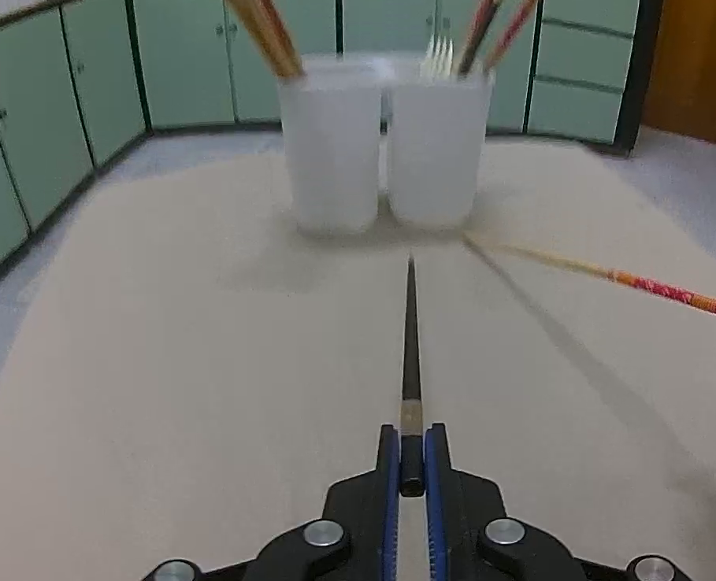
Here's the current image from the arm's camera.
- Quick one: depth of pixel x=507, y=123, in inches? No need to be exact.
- 69 inches
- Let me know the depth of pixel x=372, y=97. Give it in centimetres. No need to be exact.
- 30 centimetres
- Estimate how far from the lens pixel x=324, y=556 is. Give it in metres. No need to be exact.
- 0.07 metres
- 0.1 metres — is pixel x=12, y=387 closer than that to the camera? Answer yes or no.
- no
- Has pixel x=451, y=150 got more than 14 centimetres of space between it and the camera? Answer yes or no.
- yes
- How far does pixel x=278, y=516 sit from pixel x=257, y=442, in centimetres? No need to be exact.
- 4 centimetres
